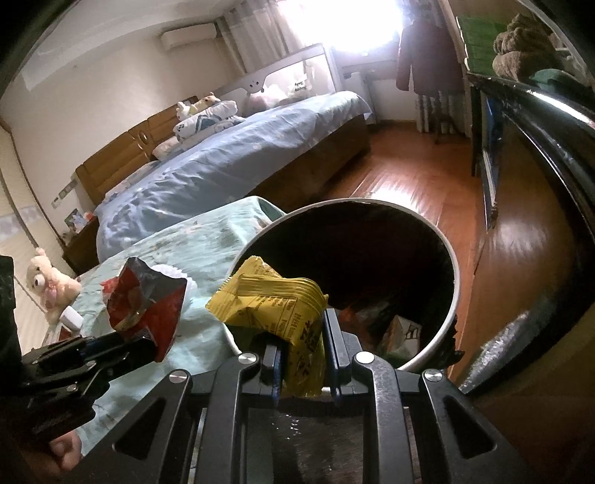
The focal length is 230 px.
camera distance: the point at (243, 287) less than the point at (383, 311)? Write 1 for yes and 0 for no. 1
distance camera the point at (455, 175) The depth is 1.122 m.
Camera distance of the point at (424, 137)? The point at (424, 137) sits about 1.656 m away.
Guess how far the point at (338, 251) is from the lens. Its depth is about 0.276 m.
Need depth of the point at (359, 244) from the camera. It's about 0.267 m away.
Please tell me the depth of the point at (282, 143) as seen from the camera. It's roughly 0.922 m from the lens.
